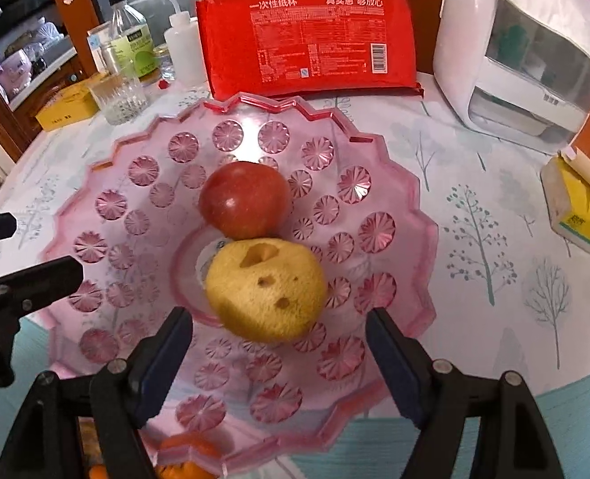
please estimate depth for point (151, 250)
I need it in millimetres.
About 212 mm

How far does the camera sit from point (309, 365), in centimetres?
About 14.1 cm

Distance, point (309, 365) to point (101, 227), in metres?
About 0.194 m

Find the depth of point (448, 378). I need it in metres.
About 0.067 m

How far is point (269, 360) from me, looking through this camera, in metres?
About 0.156 m

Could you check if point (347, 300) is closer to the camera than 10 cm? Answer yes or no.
No

